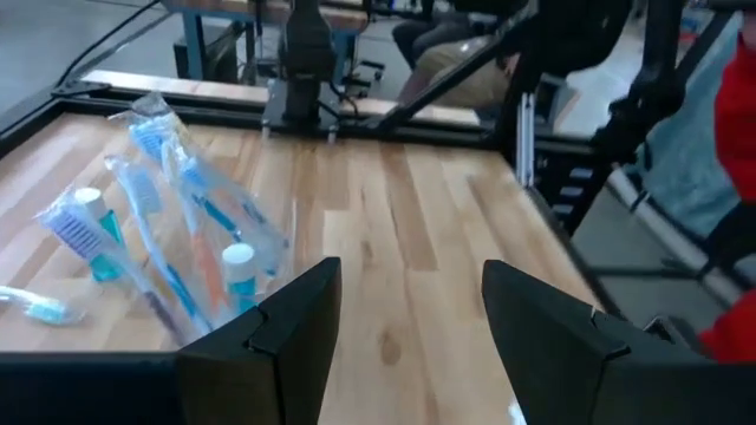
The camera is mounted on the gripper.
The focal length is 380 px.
- Suppose a robot labels objects in order along a horizontal pass, and the bottle seen at (x=238, y=255) gets an earlier label than the round white cap seen at (x=92, y=196). Did it start at the right or left?
= right
- Which side of the image, left or right, is nearer to the bottle seen at (x=238, y=255)?
= left
